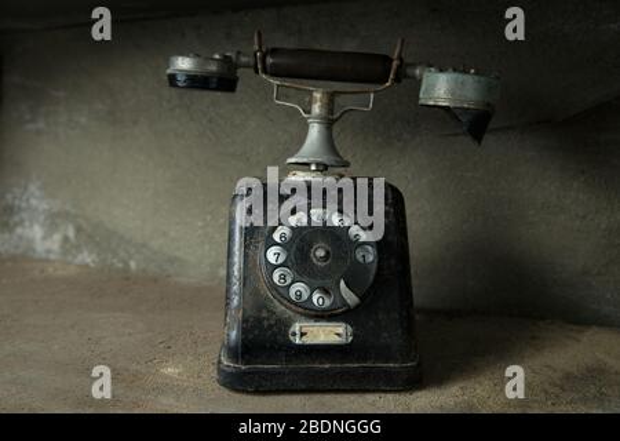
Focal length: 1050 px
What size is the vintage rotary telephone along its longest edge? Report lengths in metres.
Approx. 0.245 m
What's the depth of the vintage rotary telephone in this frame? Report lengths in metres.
Approx. 0.774 m
